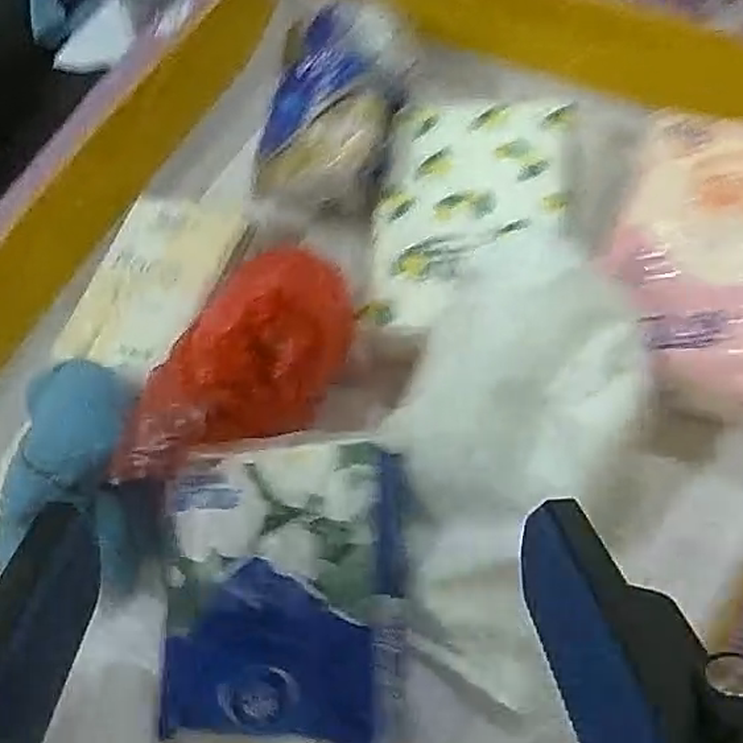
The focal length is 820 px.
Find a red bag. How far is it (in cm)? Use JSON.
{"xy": [258, 347], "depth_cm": 18.8}
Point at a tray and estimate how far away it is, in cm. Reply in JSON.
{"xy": [614, 17], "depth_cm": 20.1}
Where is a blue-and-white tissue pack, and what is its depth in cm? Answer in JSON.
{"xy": [284, 601], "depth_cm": 16.5}
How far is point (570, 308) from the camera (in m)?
0.16
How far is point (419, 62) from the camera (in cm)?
24.2
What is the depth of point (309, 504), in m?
0.17
